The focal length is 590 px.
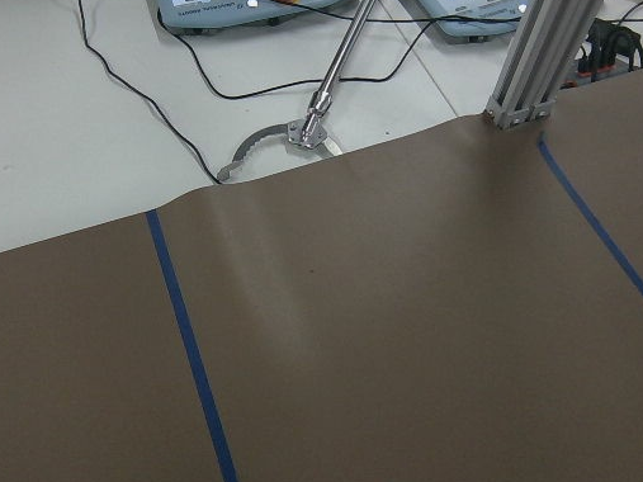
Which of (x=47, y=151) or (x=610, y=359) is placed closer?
(x=610, y=359)

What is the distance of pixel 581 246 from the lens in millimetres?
555

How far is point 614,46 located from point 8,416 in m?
0.845

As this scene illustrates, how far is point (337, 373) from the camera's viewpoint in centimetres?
48.3

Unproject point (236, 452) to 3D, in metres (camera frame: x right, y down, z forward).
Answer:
(-0.065, 0.161, 0.449)

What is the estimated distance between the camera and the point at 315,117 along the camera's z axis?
0.745m

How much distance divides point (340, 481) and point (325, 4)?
658 mm

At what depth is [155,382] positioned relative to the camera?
476 millimetres

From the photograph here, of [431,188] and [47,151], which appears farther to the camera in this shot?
[47,151]

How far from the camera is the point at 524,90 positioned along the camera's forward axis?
579 mm

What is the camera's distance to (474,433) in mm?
461

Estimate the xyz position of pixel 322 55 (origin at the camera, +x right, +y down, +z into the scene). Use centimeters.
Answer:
(0.2, -26.0, 82.9)

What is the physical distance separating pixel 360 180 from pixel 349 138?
18.0cm

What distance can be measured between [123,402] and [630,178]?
528 millimetres

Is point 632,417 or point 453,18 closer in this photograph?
point 632,417

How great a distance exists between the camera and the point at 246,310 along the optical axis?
51.1cm

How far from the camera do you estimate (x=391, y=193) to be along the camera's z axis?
580mm

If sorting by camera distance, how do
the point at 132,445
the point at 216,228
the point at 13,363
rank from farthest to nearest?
the point at 216,228 → the point at 13,363 → the point at 132,445

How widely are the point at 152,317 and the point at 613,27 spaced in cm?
75.0

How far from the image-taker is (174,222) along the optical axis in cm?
55.4

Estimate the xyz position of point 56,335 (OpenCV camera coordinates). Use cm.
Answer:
(-22.0, 7.9, 49.4)

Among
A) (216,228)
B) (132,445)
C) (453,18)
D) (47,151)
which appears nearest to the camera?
(132,445)

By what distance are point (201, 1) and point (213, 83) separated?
0.133m
